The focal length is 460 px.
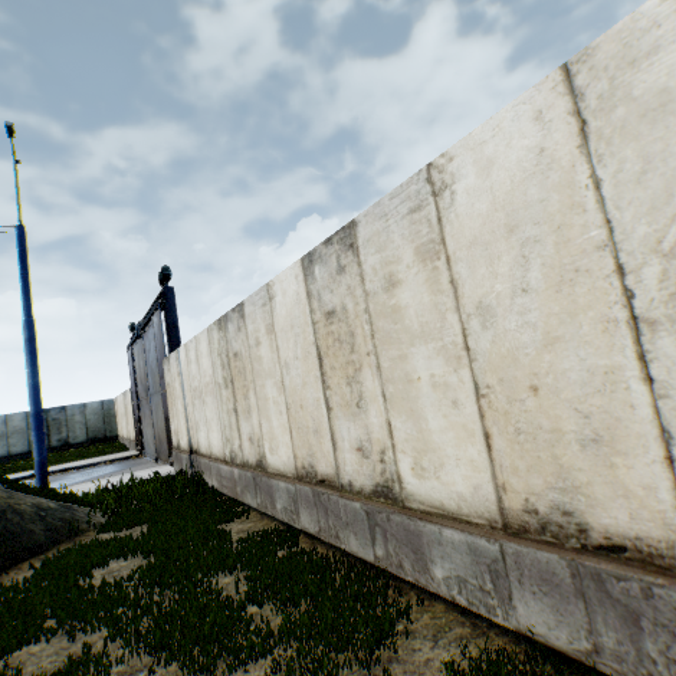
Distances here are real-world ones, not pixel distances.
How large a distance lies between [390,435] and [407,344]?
3.24 ft

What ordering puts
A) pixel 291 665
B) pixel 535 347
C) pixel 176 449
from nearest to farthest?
pixel 535 347 < pixel 291 665 < pixel 176 449

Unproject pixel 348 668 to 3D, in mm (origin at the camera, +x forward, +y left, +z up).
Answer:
(3621, -73, -2524)

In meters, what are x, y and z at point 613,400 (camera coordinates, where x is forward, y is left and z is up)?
(2.77, -1.59, -0.36)

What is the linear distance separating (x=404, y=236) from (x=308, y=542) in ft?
15.1

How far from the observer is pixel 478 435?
368cm

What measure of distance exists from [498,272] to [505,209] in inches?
17.3

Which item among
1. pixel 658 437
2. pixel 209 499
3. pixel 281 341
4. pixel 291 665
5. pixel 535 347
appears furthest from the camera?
pixel 209 499

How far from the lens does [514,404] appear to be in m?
3.36

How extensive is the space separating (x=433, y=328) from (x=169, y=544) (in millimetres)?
5771

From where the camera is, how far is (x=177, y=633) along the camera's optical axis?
452cm

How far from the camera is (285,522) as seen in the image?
25.3ft

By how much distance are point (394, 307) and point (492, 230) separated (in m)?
1.28

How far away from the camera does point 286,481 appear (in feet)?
22.8

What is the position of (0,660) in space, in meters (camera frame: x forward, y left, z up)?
(4.47, 3.34, -3.18)

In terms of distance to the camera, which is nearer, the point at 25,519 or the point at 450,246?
the point at 450,246

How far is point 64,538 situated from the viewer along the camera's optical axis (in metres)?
8.37

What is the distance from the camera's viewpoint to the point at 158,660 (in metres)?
4.02

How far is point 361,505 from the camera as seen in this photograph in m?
5.18

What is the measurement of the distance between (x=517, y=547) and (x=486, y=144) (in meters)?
2.89

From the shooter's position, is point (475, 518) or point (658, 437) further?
point (475, 518)

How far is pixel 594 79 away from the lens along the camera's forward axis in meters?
2.65

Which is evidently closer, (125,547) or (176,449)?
(125,547)
